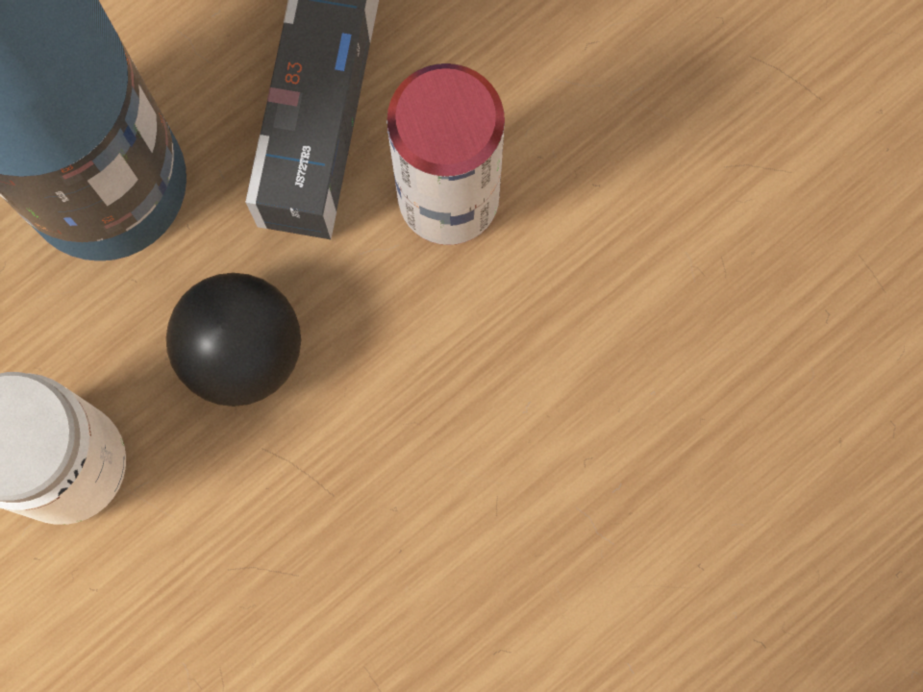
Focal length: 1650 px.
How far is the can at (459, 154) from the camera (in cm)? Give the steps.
Physical size ≈ 5.0 cm
Edges: (391, 154), (502, 154)
Apparent size = 502 − 391 = 111 px
Depth = focal length × physical size ÷ apparent size = 1650 × 5.0 ÷ 111 = 74.3 cm
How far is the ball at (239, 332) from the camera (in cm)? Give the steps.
Physical size ≈ 6.5 cm
Edges: (186, 386), (280, 292)
Apparent size = √((280 − 186)² + (386 − 292)²) = 133 px
Depth = focal length × physical size ÷ apparent size = 1650 × 6.5 ÷ 133 = 80.6 cm
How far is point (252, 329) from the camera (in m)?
0.795
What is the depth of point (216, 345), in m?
0.792
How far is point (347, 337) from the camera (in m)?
0.860
